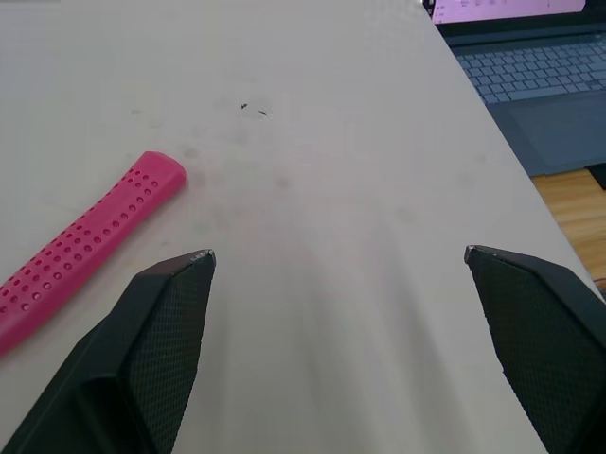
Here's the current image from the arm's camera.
Measured from the camera, the laptop @ x=531, y=85 is 587 mm away.
The distance from the camera to the spot at pixel x=537, y=410 comes out to 73 mm.
The spot at pixel x=157, y=184 sits 189 mm from the camera.
In camera coordinates, the spot at pixel x=186, y=130 has a depth of 241 mm.
Comparing the spot at pixel x=178, y=200 with the spot at pixel x=575, y=92, the object at greater depth is the spot at pixel x=575, y=92.
